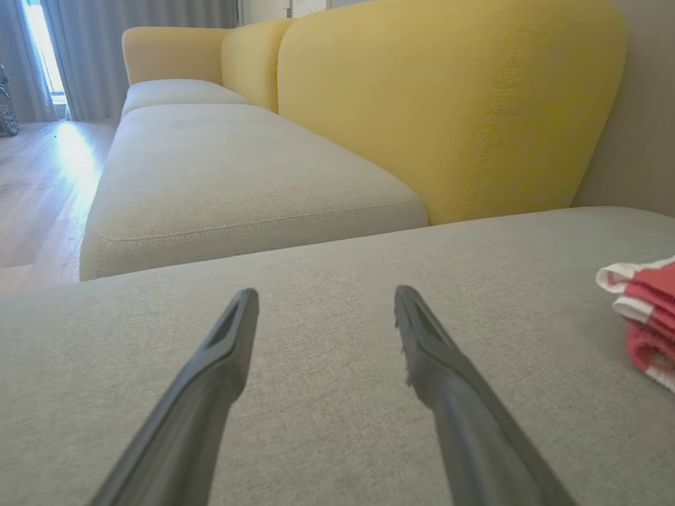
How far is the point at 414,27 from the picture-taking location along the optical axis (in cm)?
67.9

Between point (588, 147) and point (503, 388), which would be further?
point (588, 147)

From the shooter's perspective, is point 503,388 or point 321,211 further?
point 321,211

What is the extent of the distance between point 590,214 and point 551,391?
41.9 centimetres

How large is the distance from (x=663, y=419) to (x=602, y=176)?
0.66 metres

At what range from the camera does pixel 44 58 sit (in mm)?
2628

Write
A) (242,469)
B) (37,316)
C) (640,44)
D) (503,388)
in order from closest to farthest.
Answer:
(242,469) < (503,388) < (37,316) < (640,44)

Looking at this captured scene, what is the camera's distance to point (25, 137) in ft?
7.49

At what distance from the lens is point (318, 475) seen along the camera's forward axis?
0.491ft

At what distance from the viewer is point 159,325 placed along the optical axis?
9.15 inches

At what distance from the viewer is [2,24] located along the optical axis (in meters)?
2.38

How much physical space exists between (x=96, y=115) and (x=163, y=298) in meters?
3.53

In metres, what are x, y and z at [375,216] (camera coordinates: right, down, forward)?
(0.062, -0.060, 0.580)

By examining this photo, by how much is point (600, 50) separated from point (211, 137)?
0.75m

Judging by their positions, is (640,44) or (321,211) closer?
(321,211)

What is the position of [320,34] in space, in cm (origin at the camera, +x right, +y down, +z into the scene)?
(-5.0, -64.6, 103.8)

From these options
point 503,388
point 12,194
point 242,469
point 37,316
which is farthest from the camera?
point 12,194

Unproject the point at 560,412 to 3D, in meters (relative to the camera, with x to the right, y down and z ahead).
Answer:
(0.121, 0.087, 0.185)

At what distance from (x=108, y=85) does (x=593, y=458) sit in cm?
375.7

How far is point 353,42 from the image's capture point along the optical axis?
0.87m

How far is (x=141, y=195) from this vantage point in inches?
19.89

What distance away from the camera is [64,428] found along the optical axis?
0.16 meters

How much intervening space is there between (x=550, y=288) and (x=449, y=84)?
1.449 feet
